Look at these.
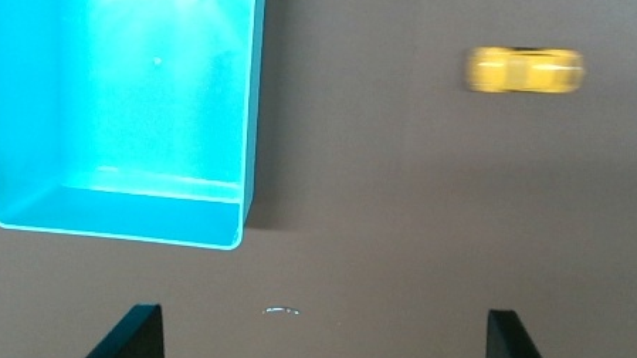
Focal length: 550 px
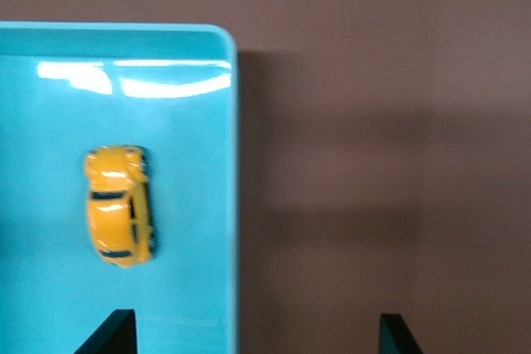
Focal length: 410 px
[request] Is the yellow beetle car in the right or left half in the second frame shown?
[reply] left
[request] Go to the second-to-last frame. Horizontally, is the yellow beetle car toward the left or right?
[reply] right
